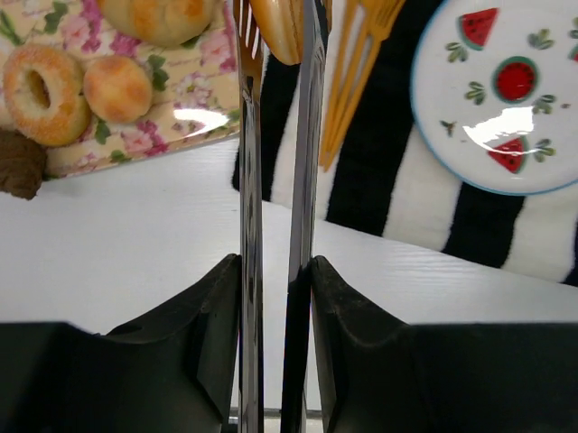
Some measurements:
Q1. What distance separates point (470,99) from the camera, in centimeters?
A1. Around 32.7 centimeters

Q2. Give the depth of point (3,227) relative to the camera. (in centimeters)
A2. Around 41.4 centimeters

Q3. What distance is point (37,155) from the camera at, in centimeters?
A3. Around 36.2 centimeters

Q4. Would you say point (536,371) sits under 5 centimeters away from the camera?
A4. Yes

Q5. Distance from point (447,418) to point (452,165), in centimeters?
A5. Around 34.4 centimeters

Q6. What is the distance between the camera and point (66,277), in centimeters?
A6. Around 41.7 centimeters

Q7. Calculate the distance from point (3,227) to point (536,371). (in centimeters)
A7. Around 52.8 centimeters

